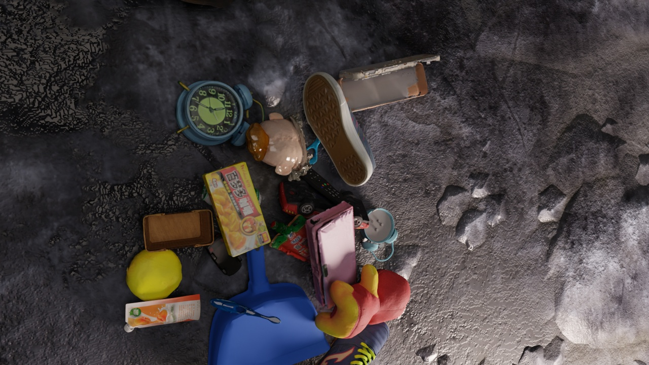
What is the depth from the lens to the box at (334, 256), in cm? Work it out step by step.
Edge pixels: (320, 212), (330, 310)
True size across the view ≈ 18.8 cm
Apparent size = √((330 − 320)² + (310 − 212)²) = 99 px
Focal length ≈ 470 px
Distance = focal length × true size ÷ apparent size = 470 × 18.8 ÷ 99 = 89.3 cm
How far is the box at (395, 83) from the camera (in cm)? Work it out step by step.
Edge pixels: (338, 81), (439, 60)
True size across the view ≈ 21.6 cm
Apparent size = √((439 − 338)² + (81 − 60)²) = 103 px
Distance = focal length × true size ÷ apparent size = 470 × 21.6 ÷ 103 = 98.6 cm
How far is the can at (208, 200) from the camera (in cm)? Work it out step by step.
Edge pixels: (201, 194), (262, 198)
True size across the view ≈ 11.2 cm
Apparent size = √((262 − 201)² + (198 − 194)²) = 61 px
Distance = focal length × true size ÷ apparent size = 470 × 11.2 ÷ 61 = 86.3 cm
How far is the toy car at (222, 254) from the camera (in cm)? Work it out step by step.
Edge pixels: (212, 243), (237, 271)
True size across the view ≈ 6.9 cm
Apparent size = √((237 − 212)² + (271 − 243)²) = 38 px
Distance = focal length × true size ÷ apparent size = 470 × 6.9 ÷ 38 = 85.3 cm
